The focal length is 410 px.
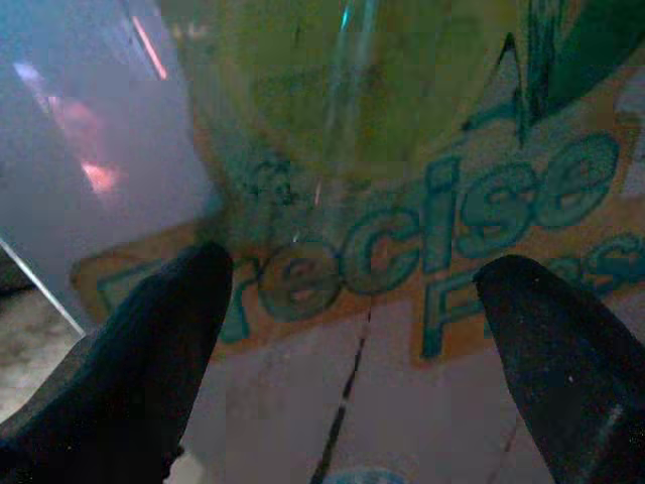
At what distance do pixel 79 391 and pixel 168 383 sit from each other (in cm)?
1.6

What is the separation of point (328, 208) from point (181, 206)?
3.7cm

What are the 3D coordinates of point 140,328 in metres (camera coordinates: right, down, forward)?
(-0.028, 0.014, 0.064)

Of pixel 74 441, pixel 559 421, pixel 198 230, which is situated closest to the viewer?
pixel 74 441

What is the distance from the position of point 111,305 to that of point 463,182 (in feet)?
0.319

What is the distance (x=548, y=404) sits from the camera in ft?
0.247

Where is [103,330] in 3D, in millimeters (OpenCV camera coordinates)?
(-34, 14, 63)

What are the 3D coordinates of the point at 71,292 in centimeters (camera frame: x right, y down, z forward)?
(-6.3, 1.3, 10.2)

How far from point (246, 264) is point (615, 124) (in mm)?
105

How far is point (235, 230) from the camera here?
0.347 ft

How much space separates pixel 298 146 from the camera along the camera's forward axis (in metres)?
0.097

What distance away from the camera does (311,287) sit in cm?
11.8

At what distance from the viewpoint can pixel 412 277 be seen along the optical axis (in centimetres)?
12.1

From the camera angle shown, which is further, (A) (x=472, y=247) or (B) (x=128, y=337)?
(A) (x=472, y=247)

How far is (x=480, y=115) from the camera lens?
10.1cm

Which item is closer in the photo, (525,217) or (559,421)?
(559,421)

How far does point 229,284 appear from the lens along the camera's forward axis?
0.098 metres

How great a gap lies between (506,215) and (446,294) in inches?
1.15

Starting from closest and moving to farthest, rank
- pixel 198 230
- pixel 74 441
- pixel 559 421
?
pixel 74 441, pixel 559 421, pixel 198 230

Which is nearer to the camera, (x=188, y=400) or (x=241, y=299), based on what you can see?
(x=188, y=400)

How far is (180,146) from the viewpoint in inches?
3.68

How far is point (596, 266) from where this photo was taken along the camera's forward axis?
0.123m
